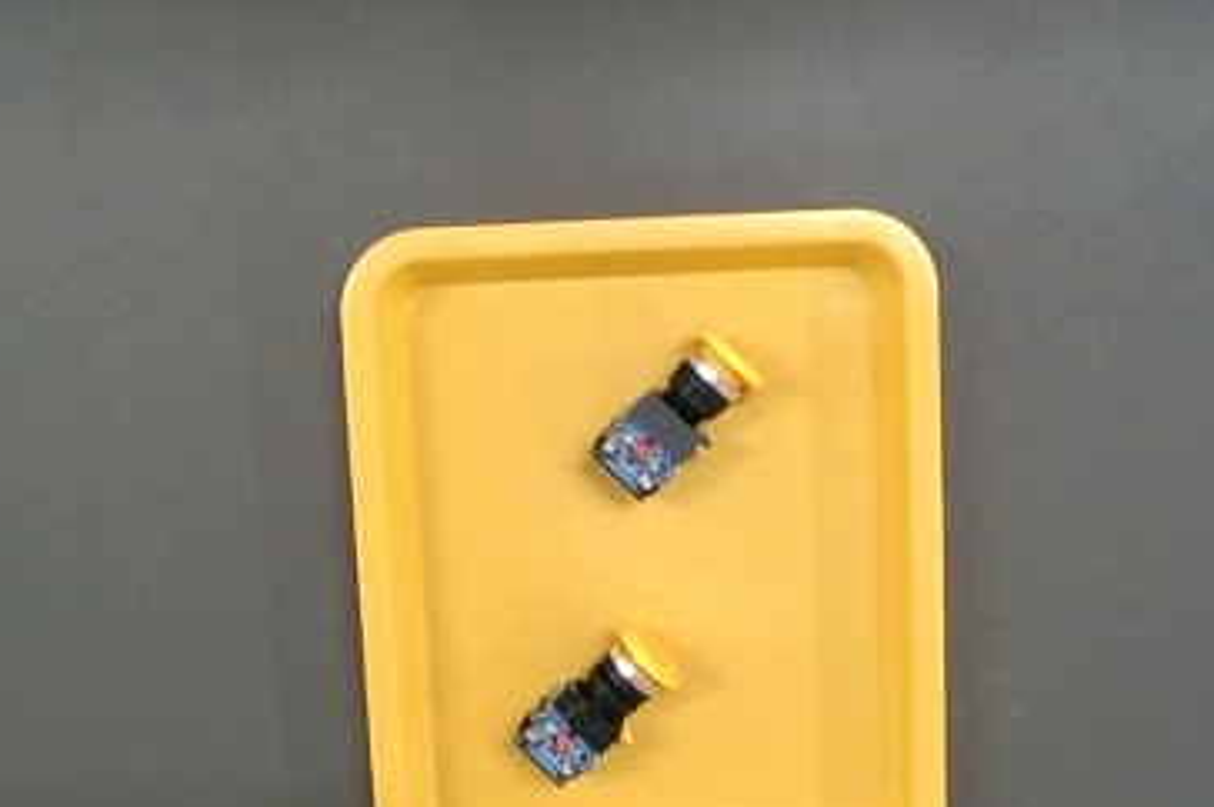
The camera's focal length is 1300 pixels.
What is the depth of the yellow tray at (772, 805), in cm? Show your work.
True size ≈ 26.6 cm
Edges: (360, 590), (940, 568)
Size in pixels = √((940 - 360)² + (590 - 568)²) = 580 px
Distance = focal length × true size / size in pixels = 1300 × 26.6 / 580 = 59.6 cm
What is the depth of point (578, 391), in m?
0.604
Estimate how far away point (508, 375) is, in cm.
60.3
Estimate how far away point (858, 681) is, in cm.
61.5
